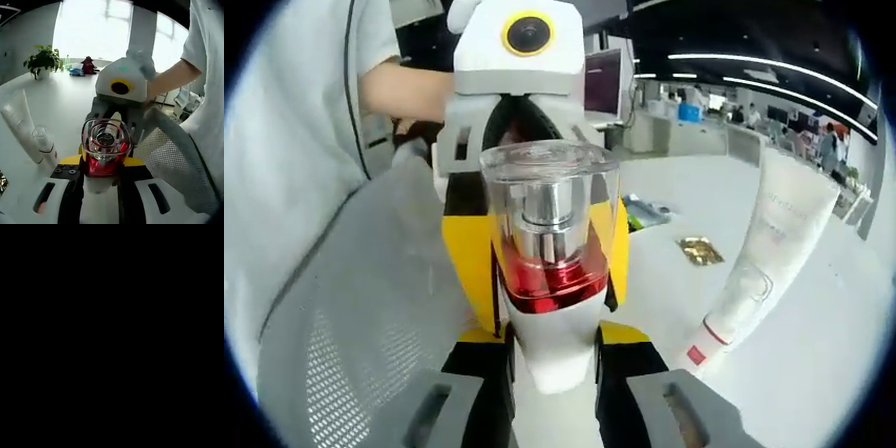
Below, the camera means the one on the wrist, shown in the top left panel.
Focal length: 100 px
Input: Say which is more distant from the camera: the tall white tube seen at 19,123 or the white table seen at 61,100.
Output: white table
Input: Say which is more distant from the camera: the bottle seen at 105,148 or the spot at 156,39.
Output: spot at 156,39
Input: Say which is more distant from the camera: the potted plant seen at 44,59 or the spot at 85,131.
Output: potted plant seen at 44,59
Input: Say which is more distant from the camera: the spot at 36,60 or the spot at 51,103.
Output: spot at 36,60
